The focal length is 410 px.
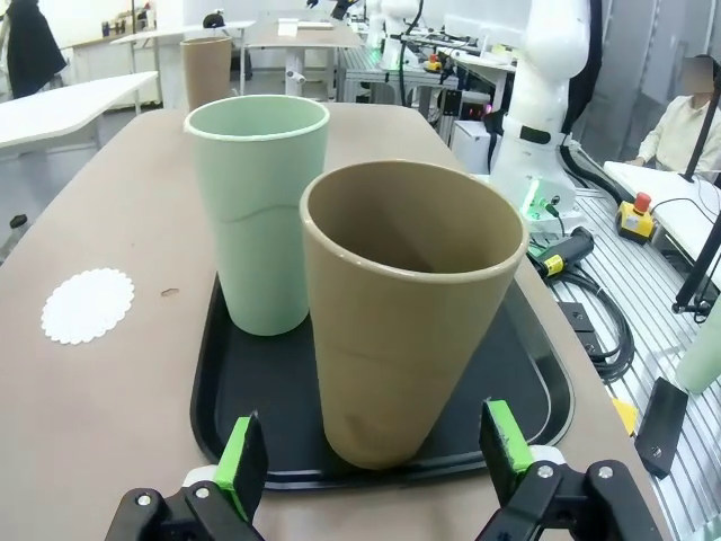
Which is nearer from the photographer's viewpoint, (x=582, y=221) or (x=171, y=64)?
(x=582, y=221)

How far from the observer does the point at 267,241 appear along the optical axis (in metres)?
0.24

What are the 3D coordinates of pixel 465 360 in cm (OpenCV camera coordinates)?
(4.4, 3.6, 16.2)

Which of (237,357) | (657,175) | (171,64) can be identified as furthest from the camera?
(171,64)

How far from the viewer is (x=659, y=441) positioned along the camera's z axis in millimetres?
371

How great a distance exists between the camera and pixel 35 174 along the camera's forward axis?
7.790 ft

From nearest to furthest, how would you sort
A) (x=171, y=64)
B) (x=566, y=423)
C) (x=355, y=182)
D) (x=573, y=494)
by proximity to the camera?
(x=573, y=494)
(x=355, y=182)
(x=566, y=423)
(x=171, y=64)

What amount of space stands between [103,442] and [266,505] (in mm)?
118

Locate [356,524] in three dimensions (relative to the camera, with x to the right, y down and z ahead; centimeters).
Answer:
(-0.2, 14.1, 19.9)

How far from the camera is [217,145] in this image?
19.6 cm

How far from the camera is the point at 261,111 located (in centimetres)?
26.2

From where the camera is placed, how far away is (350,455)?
220mm

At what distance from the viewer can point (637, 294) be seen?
61.7 cm

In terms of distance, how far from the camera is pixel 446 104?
2068 mm

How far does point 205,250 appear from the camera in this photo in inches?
14.97

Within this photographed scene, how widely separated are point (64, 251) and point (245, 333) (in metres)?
0.25

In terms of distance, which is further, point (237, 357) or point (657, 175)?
point (657, 175)

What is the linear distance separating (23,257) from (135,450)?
302 millimetres

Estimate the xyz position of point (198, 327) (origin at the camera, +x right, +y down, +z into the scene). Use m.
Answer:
(-0.127, 0.043, 0.304)

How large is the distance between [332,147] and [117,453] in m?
0.51

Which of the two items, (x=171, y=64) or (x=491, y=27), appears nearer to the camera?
(x=491, y=27)

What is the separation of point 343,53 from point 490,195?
253.5 centimetres

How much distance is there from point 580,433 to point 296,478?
0.650 ft
